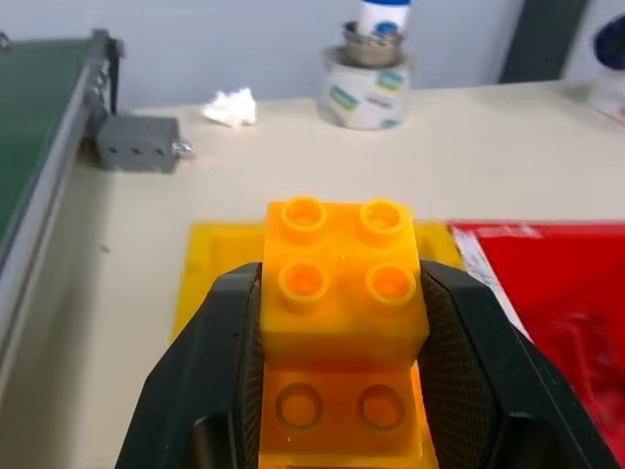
[request] From this vantage point, how far off is the yellow-orange studded block at <344, 293>? Reply in plain English.
[reply] Estimated at 8.8 centimetres.
[request] Now determine: the point at <343, 321> or the point at <92, 334>, which is farther from the camera? Reply in plain English.
[reply] Looks like the point at <92, 334>.
[request] how much behind the point at <616, 317> is the point at <133, 185>
Reply in plain English.
[reply] The point at <133, 185> is farther by 13.0 centimetres.
[request] distance the yellow-orange studded block at <344, 293> and the point at <616, 317>
Reply in plain English.
[reply] Around 22.2 centimetres.
[request] Please tell me the depth of the point at <597, 337> as seen from the camera. Reply in plain English.
[reply] The depth is 22.3 centimetres.
[request] What depth does the camera see the point at <251, 293> at? Reply in plain English.
[reply] 8.2 centimetres, roughly.
[request] Where along the depth axis is the point at <307, 459>, counting from the camera? Reply in plain English.
[reply] 8.8 centimetres or so.
[request] Give an estimate of the distance between the point at <597, 337> and the point at <92, 334>. Reply in plain English.
[reply] Around 25.9 centimetres.
